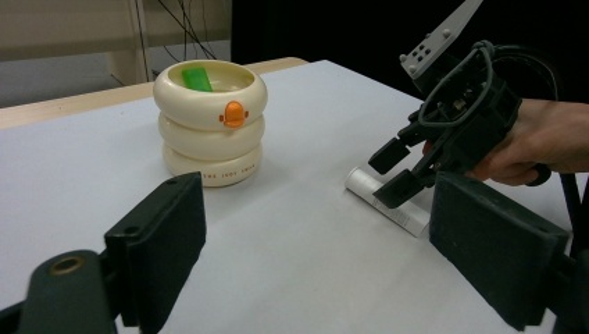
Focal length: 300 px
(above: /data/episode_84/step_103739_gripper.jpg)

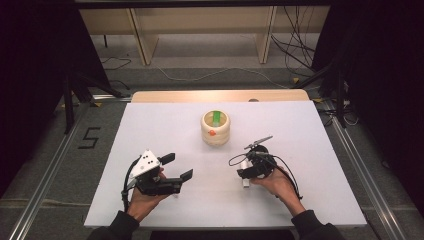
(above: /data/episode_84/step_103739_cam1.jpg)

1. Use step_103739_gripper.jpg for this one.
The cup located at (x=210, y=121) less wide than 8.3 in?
Yes
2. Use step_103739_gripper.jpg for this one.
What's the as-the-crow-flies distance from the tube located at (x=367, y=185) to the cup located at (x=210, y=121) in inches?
Around 6.4 in
